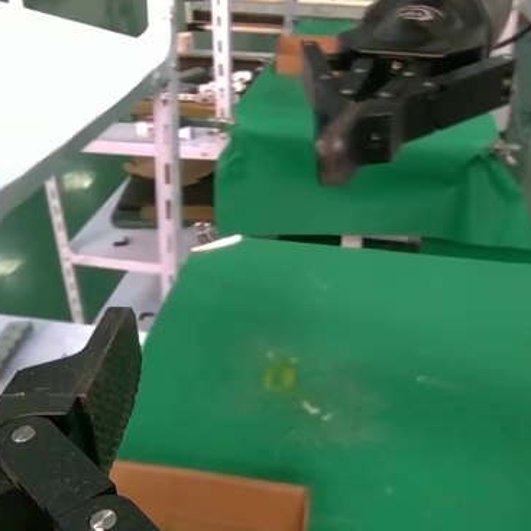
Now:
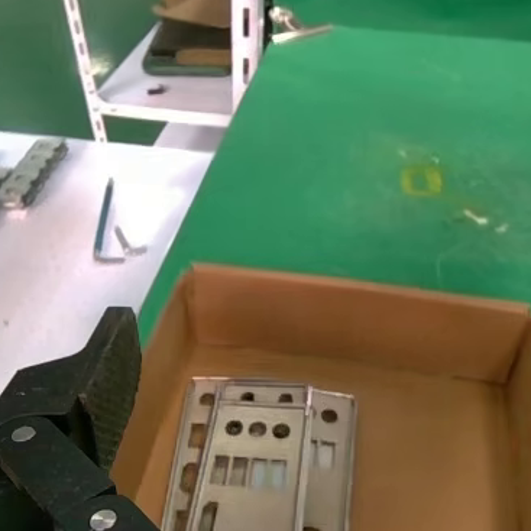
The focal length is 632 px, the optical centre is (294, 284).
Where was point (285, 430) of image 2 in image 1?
out of view
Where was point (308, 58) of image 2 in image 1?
[217, 268]
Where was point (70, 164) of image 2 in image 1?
[33, 342]
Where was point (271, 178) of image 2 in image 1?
[171, 377]
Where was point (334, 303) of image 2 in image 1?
[185, 486]
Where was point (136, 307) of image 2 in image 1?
hidden
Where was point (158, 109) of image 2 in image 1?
[120, 260]
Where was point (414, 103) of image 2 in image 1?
[287, 309]
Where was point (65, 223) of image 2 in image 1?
hidden
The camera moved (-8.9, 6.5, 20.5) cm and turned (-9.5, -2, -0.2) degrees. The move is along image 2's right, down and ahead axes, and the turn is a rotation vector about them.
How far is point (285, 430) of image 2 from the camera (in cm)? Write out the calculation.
In image 1: out of view, so can't triangulate
Estimated depth ≈ 30.5 cm
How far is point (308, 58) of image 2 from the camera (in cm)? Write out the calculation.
In image 1: (217, 268)
Lens distortion: small
Corrected for the turn = (217, 268) rotated by (9.5, 2, 0.2) degrees = (238, 162)
Parallax in y = 162 - 58 = 104 px
Pixels from centre = 162 - 284 = -122 px
Depth = (focal length * move down - pixels from centre * move ahead) / parallax = (632 * 6.5 - (-122) * 20.5) / 104 = (4108 - (-2501)) / 104 = 6609 / 104 = 63.5 cm
